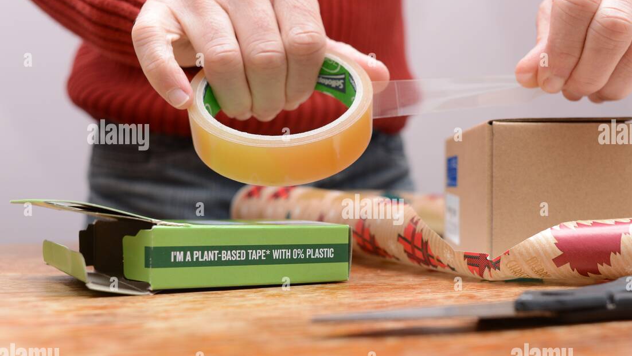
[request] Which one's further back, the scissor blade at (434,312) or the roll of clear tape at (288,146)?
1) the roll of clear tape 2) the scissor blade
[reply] 1
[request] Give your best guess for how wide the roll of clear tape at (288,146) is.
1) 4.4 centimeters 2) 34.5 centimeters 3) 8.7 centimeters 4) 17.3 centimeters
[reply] 3
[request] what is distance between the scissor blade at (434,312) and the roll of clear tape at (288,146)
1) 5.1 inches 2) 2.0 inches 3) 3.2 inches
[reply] 1
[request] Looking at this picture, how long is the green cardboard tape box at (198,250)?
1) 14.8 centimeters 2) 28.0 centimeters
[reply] 1
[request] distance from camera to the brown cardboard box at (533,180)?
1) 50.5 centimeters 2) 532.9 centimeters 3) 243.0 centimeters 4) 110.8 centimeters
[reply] 1
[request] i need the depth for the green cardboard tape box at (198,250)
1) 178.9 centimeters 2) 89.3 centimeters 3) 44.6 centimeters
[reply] 3
